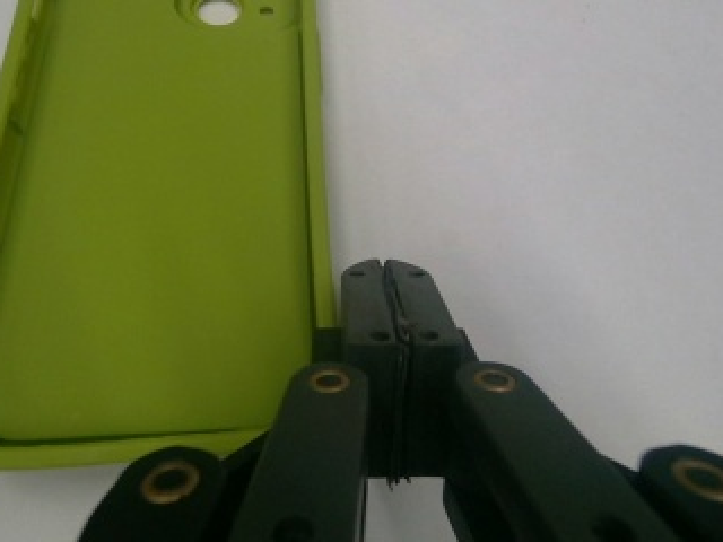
<question>How do point (701, 190) and point (48, 303) compare, which is closer to the camera? Return JSON.</question>
<answer>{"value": "point (48, 303)"}</answer>
<question>Roughly how far is point (306, 258) from point (44, 105) in the actual scene? Answer in inches. Return JSON.</question>
<answer>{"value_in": 2.9}</answer>
<question>Depth of point (274, 267) from the viewer? Answer in inches. Return JSON.</question>
<answer>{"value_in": 3.6}</answer>
<question>Is the camera more than 6 inches away from point (175, 150)? Return JSON.</question>
<answer>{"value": false}</answer>
<question>So how far away from us is point (109, 62) in this picture? Answer in inches. Return JSON.</question>
<answer>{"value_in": 4.7}</answer>
<question>Depth to point (44, 105), please. Answer in inches. Return JSON.</question>
<answer>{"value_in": 4.3}</answer>
<question>Based on this photo, what's the distance between point (109, 62) and point (175, 150)? Answer in inches. Return JSON.</question>
<answer>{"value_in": 1.5}</answer>
<question>How far into the scene is point (306, 258), counting from the camera? Answer in inches. Return JSON.</question>
<answer>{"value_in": 3.7}</answer>
